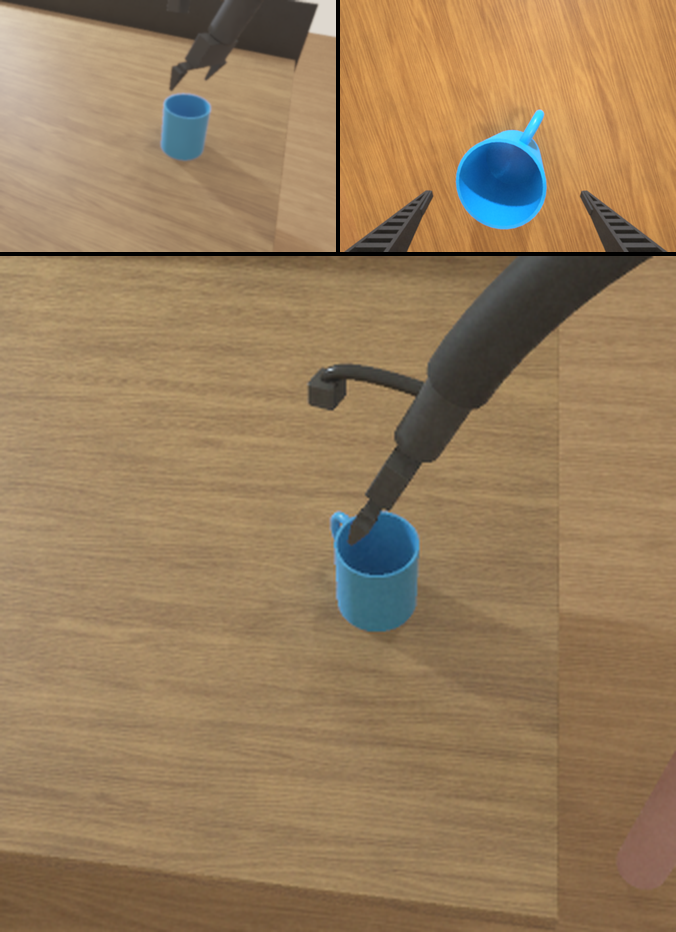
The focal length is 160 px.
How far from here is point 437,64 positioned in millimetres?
245

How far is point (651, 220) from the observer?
0.211 metres

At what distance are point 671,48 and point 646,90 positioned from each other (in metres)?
0.057

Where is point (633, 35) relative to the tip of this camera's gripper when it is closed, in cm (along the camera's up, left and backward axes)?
(16.1, -16.1, -9.5)

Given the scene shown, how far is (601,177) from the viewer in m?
0.217

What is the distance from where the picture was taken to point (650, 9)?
0.198 metres

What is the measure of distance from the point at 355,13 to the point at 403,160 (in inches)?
10.10

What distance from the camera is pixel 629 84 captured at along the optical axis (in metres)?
0.206

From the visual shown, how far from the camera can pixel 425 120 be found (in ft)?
0.831

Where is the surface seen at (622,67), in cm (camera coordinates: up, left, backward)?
(7.6, -14.9, -20.6)

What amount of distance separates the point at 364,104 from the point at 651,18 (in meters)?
0.442

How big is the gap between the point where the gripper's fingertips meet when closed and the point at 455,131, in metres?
0.165

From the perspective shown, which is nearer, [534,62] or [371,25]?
[534,62]

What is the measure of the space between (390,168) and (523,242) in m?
0.248

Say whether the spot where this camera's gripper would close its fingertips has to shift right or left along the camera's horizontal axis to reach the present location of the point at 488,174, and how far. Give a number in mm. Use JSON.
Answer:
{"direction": "left", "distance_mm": 27}

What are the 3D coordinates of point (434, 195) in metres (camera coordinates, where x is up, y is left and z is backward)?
(-0.112, 0.119, -0.258)

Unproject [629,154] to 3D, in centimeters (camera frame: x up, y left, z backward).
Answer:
(-3.7, -16.1, -21.0)

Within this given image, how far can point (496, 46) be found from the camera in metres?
0.230

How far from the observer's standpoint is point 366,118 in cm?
27.0

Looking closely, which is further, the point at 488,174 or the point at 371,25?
the point at 371,25

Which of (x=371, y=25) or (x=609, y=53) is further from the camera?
(x=371, y=25)

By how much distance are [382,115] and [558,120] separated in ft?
0.931

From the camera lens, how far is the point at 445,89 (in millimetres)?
245

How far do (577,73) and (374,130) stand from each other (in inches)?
13.17
